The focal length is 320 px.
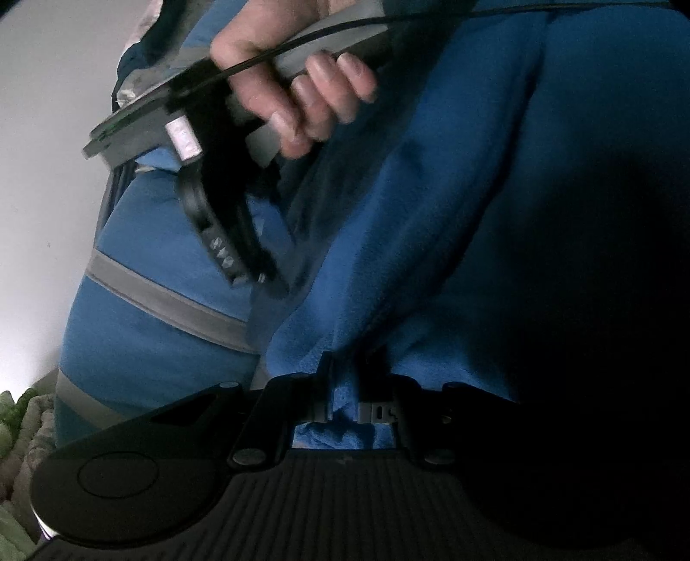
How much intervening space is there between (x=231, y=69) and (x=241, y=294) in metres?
0.301

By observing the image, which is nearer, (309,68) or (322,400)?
(322,400)

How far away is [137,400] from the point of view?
0.341 metres

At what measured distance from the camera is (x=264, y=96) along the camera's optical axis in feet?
0.449

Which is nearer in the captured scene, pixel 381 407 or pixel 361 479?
pixel 361 479

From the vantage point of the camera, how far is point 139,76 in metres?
0.425

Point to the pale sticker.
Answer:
[184, 138]

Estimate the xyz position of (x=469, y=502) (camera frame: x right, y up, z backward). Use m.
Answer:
(0.022, -0.038, -0.045)

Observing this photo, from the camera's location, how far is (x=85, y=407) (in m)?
0.325

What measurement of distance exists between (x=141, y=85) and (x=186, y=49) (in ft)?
0.472

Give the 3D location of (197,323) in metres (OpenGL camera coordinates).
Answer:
(-0.187, -0.041, -0.372)

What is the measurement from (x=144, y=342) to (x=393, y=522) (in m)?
0.412

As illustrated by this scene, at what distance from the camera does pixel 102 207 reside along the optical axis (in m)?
0.462

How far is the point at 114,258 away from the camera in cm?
36.4

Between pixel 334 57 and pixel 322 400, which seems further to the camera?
pixel 334 57

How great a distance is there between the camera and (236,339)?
0.390 m

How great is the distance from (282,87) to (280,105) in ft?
0.039

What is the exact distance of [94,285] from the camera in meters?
0.356
